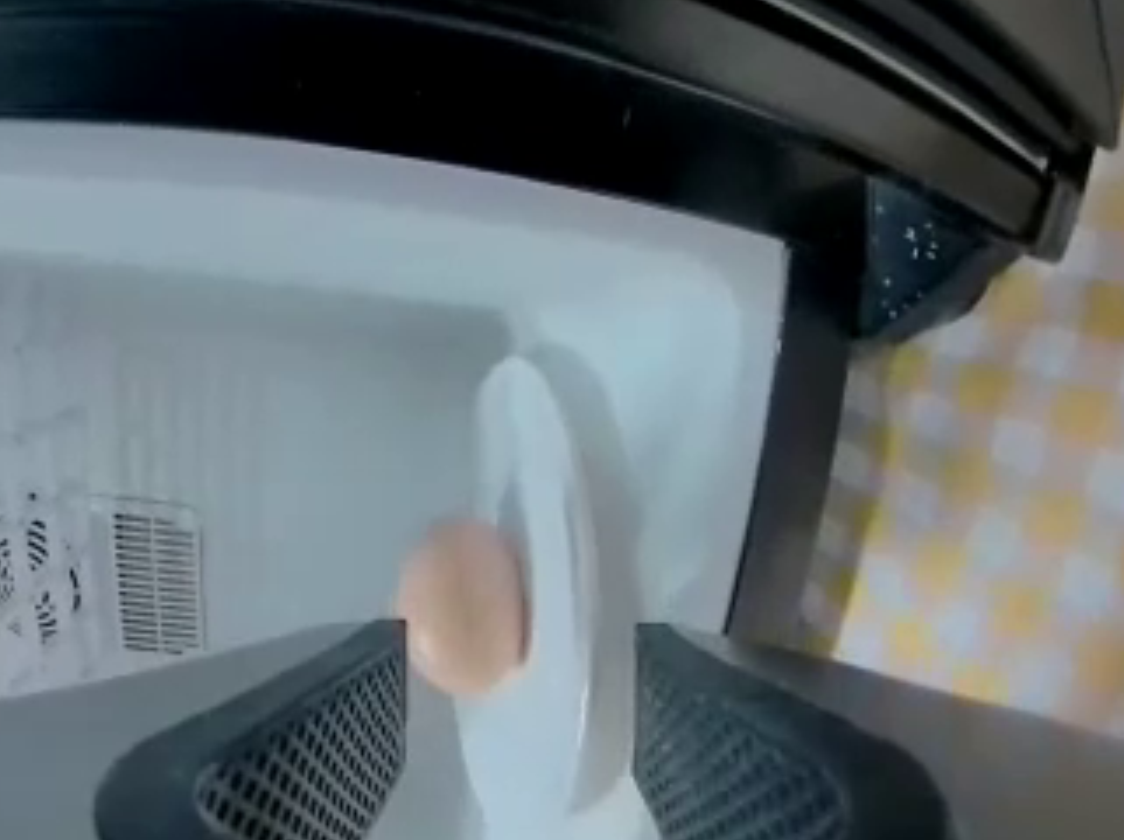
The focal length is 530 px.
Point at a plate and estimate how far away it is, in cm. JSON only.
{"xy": [537, 523], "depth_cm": 15.0}
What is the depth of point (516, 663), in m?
0.152
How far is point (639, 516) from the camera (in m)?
0.111
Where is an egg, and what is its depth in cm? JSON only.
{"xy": [463, 607], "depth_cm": 15.1}
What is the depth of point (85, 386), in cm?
22.5
